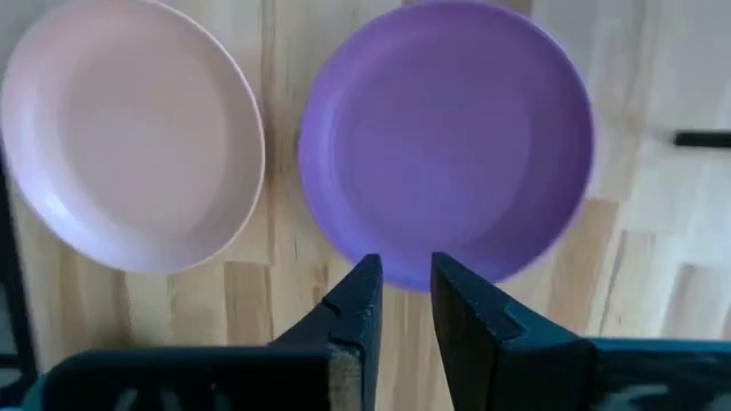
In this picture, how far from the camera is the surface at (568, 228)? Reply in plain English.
The depth is 0.279 meters.

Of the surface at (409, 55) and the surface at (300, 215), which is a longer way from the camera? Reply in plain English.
That's the surface at (300, 215).

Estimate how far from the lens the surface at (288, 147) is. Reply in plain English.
It's about 0.281 meters away.

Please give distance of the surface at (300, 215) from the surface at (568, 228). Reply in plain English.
Looks like 0.205 meters.

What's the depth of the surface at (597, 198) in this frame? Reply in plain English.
It's roughly 0.272 meters from the lens.

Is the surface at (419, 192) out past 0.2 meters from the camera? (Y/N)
Y.

